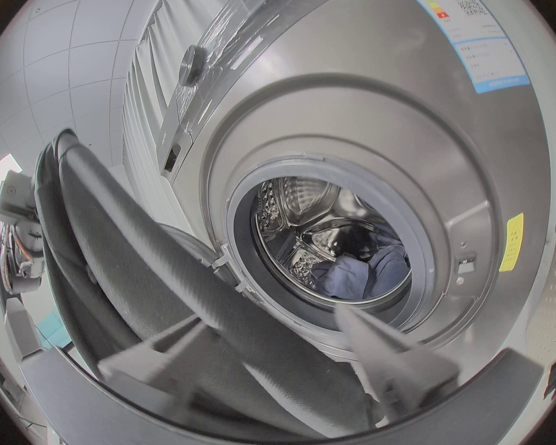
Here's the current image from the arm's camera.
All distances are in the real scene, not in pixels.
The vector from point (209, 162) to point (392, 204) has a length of 249 mm.
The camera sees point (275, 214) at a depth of 580 mm.
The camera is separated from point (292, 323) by 326 mm.
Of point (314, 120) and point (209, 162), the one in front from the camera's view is point (314, 120).
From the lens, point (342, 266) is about 422 mm away.
